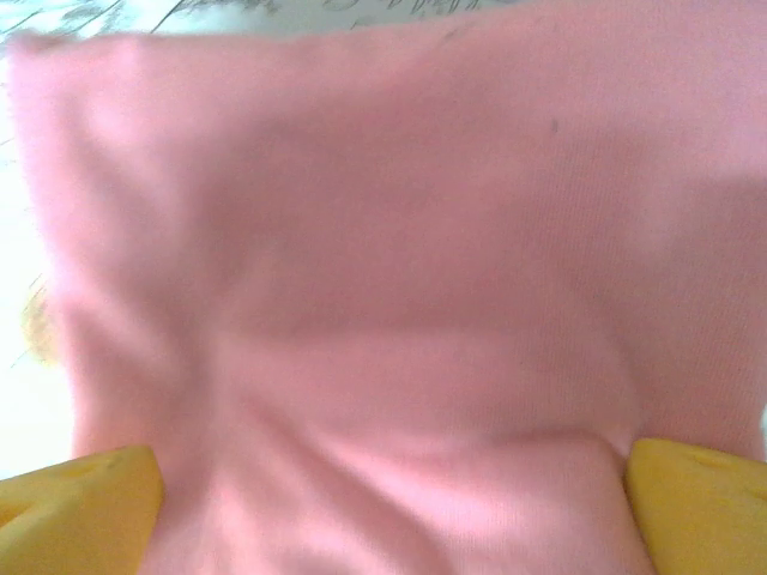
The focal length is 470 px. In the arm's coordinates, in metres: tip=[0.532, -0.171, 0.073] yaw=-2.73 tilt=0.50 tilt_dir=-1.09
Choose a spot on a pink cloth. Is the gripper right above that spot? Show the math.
Pink cloth: pixel (392, 278)
Where the gripper would land: (395, 438)
Offset right in the picture ≈ 0.001 m
Offset up in the picture ≈ 0.039 m
Picture right, in the arm's axes = (cos(yaw), sin(yaw)) = (cos(-2.73), sin(-2.73)) = (-0.916, -0.400)
Picture up, in the arm's axes = (-sin(yaw), cos(yaw)) = (0.400, -0.916)
Move = offset right × picture right + offset up × picture up = 0.001 × (-0.916, -0.400) + 0.039 × (0.400, -0.916) = (0.015, -0.036) m
Target = tip + move = (0.532, -0.171) + (0.015, -0.036) = (0.547, -0.207) m
Distance to move = √(0.015² + (-0.036)²) = 0.039 m
Lined up (within 0.02 m)? 0.039 ≥ 0.02, so no
